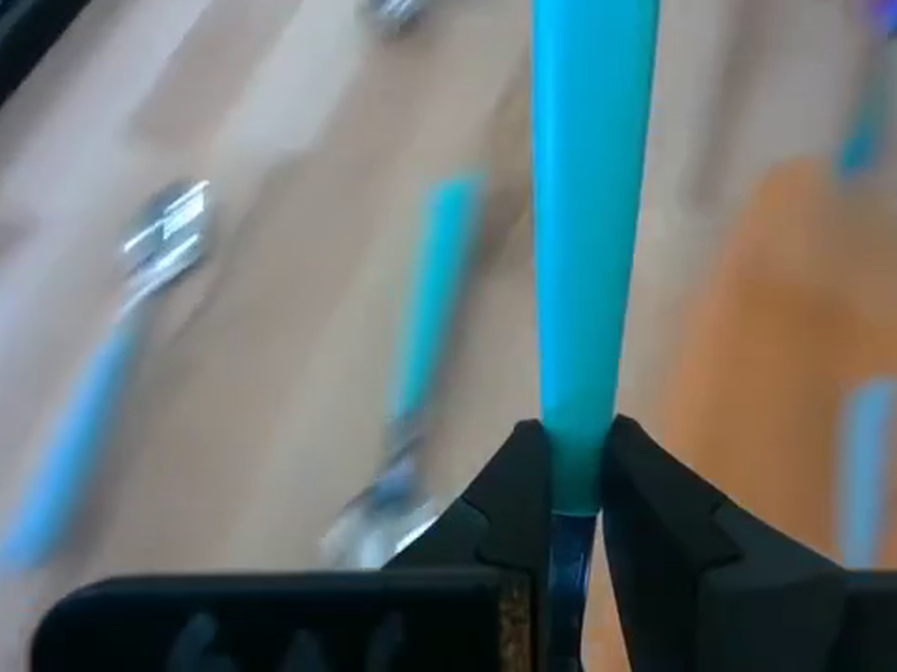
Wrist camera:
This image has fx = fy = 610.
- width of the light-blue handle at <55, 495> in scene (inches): 0.8
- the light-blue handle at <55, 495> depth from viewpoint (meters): 0.225
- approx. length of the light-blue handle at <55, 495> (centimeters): 10.7
